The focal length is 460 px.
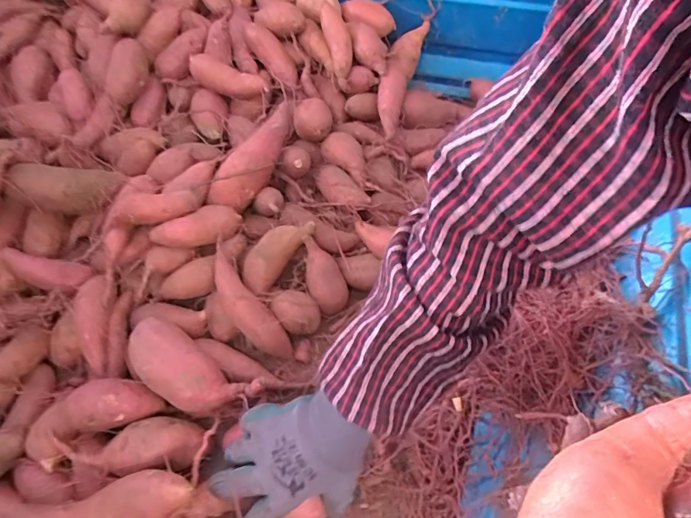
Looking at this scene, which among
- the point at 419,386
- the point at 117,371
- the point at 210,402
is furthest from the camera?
the point at 117,371

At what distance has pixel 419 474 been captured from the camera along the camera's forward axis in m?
0.470

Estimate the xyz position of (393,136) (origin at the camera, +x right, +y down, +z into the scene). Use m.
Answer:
(0.071, -0.177, 0.665)

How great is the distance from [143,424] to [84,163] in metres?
0.345

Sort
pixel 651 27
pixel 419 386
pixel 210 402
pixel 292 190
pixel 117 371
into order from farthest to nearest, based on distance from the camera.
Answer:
pixel 292 190
pixel 117 371
pixel 210 402
pixel 419 386
pixel 651 27

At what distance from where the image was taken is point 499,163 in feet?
0.815

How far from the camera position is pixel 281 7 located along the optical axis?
704 mm

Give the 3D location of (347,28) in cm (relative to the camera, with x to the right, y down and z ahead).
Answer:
(0.4, -34.3, 68.4)

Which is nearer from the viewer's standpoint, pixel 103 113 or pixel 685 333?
pixel 685 333

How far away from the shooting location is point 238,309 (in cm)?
53.1

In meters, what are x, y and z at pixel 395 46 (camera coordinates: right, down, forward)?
(0.078, -0.326, 0.701)

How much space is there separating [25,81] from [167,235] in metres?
0.389

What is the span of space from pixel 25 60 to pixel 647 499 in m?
0.924

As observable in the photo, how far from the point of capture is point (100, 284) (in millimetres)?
555

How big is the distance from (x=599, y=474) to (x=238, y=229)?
1.651ft

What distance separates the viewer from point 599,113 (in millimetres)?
215

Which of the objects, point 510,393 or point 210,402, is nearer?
point 510,393

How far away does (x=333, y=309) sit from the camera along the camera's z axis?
586 mm

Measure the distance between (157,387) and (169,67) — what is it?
47.6 centimetres

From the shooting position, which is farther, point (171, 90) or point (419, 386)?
point (171, 90)

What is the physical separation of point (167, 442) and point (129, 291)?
0.698ft

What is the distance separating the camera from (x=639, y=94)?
18.3 centimetres

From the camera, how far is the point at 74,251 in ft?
2.125
